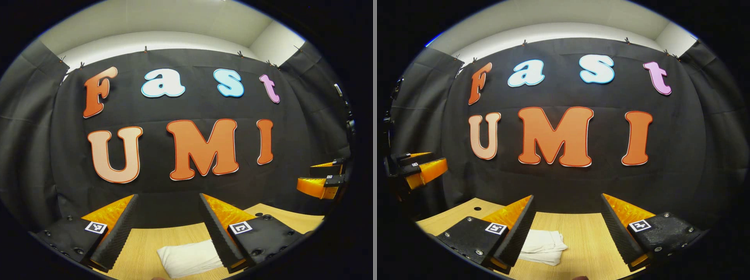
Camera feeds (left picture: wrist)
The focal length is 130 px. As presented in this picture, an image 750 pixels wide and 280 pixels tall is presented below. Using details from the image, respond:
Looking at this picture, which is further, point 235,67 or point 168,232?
point 235,67

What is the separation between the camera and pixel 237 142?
596 mm

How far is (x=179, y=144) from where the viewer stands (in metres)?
0.554

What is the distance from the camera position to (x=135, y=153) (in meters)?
0.549

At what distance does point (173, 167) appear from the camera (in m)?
0.552

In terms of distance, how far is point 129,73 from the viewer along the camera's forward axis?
0.576 metres

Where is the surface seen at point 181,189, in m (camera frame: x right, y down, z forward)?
(-0.016, 0.275, 0.557)

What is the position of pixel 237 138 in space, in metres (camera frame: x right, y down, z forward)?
(0.263, -0.006, 0.598)

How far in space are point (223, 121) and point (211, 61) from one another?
468 millimetres

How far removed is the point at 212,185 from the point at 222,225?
0.542 meters

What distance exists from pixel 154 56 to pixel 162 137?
1.997ft

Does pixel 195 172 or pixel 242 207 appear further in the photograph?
pixel 242 207

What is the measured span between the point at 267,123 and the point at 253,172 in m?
0.350

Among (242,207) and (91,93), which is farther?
(242,207)

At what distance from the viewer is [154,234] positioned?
518 millimetres

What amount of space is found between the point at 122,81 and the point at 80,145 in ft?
1.650

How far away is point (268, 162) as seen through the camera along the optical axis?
639 mm

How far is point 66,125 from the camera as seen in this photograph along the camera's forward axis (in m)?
0.474

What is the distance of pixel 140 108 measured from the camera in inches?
22.35

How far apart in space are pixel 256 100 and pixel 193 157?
0.571m

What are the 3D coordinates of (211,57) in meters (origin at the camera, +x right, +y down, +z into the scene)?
(0.197, -0.623, 0.643)
